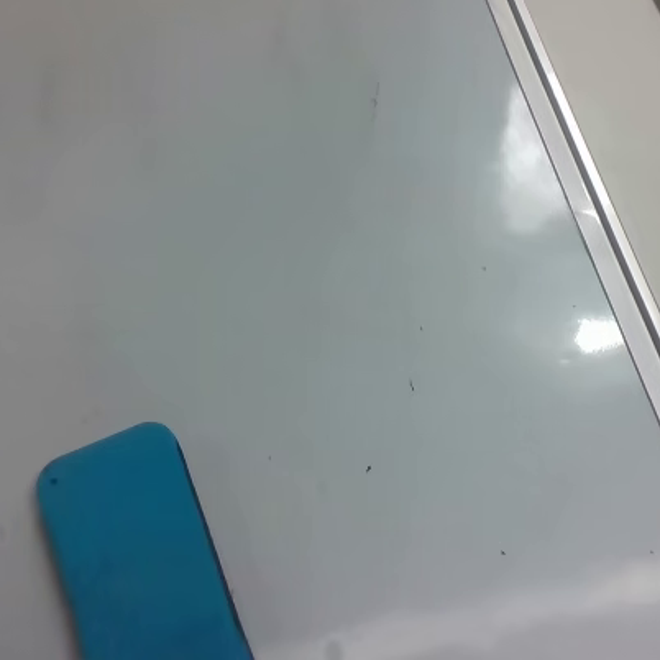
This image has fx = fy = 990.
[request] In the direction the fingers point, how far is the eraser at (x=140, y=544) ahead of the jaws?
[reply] about 18 centimetres
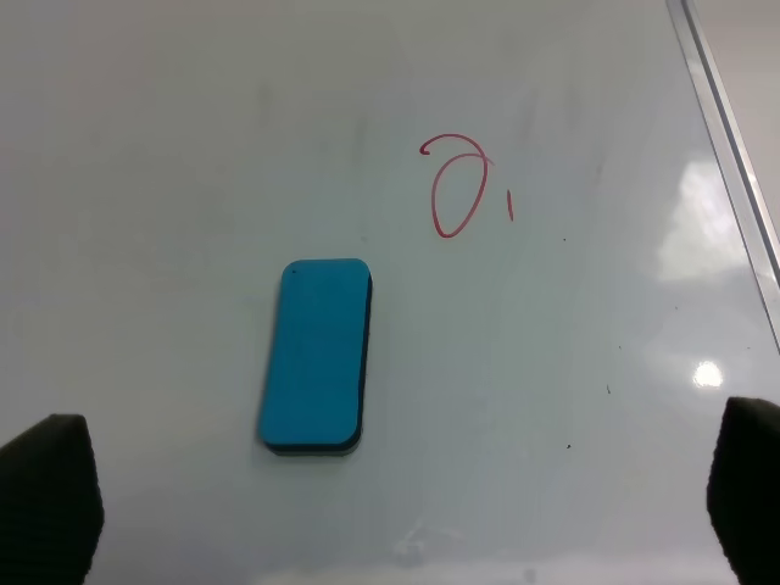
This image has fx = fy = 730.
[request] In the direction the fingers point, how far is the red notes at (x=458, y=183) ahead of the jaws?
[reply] about 36 centimetres
